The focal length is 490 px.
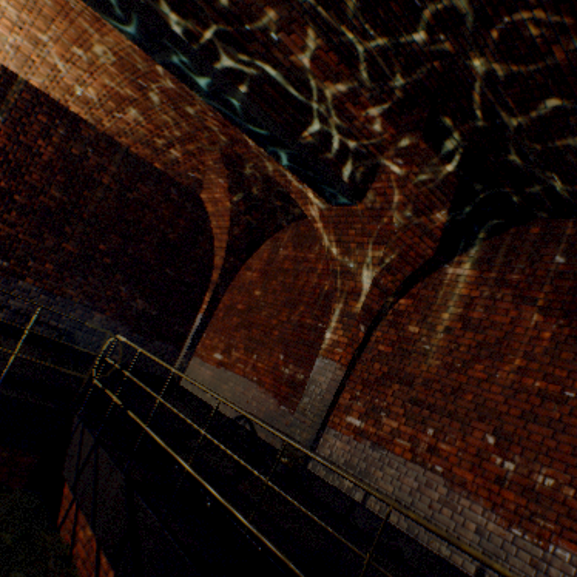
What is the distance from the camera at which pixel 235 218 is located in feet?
33.8

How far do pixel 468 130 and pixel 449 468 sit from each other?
3609mm

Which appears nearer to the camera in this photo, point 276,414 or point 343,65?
point 343,65

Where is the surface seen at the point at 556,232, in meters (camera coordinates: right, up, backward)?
(3.17, 0.65, -5.53)

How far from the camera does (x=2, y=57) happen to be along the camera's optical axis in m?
8.88

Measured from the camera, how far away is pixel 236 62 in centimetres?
551

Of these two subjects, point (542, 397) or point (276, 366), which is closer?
point (542, 397)

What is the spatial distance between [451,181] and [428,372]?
7.68ft

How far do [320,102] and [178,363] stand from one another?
6.95 meters

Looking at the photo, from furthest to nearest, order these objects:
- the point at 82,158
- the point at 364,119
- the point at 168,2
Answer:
the point at 82,158 > the point at 364,119 > the point at 168,2

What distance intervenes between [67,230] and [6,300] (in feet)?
5.11

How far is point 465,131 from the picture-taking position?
504 cm

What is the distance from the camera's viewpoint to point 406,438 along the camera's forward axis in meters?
5.78

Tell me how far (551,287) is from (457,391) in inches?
62.7

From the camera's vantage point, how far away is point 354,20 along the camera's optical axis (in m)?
4.46

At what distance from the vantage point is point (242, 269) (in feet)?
36.1

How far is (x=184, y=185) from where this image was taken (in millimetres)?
10736

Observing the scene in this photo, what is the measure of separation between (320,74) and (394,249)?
2447mm

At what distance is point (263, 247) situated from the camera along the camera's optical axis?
10.8 meters

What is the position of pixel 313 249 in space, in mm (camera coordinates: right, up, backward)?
(534, 672, -9274)

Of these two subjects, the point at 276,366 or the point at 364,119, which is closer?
the point at 364,119

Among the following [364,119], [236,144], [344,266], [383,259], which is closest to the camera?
[364,119]

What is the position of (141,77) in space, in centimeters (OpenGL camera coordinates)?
(-198, 288, -771)
